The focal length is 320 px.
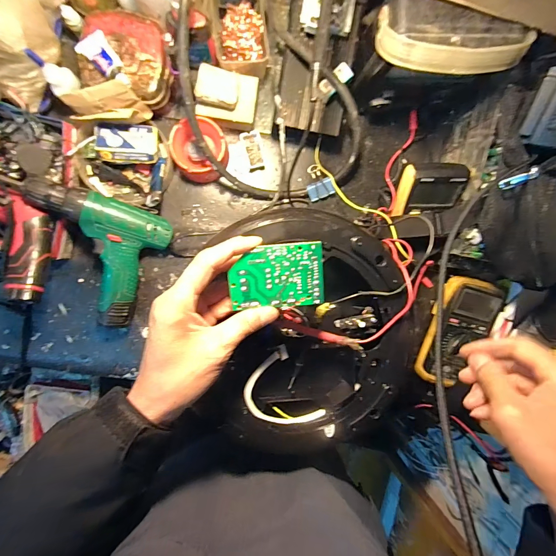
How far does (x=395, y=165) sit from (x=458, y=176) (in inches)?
4.89

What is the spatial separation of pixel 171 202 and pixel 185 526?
418 mm

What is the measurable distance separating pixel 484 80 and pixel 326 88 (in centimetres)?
24.4

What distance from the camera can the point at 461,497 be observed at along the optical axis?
0.177 m

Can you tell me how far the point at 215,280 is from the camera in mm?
298

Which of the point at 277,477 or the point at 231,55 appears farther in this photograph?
the point at 231,55

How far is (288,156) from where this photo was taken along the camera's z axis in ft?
1.693

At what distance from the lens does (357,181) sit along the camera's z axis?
1.776ft

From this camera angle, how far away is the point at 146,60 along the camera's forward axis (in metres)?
0.433

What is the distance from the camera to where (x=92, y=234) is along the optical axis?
0.444 meters

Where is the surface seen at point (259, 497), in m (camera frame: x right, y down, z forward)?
(-0.019, 0.231, 0.338)

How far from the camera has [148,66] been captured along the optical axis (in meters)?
0.434

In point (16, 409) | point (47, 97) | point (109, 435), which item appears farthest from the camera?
point (16, 409)

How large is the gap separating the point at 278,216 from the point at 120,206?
25.3 centimetres

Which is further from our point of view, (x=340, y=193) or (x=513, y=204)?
(x=340, y=193)

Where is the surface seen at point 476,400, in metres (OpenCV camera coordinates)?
(0.185, 0.114, 0.298)

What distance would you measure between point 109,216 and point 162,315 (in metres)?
0.258

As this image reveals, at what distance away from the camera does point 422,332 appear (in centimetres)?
56.9

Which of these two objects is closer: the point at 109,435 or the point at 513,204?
the point at 109,435

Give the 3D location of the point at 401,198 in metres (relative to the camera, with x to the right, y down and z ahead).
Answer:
(0.176, -0.113, 0.457)

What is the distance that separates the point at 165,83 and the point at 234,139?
0.399ft

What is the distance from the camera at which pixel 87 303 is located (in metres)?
0.517

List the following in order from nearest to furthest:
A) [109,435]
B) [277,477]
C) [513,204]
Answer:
[109,435], [277,477], [513,204]
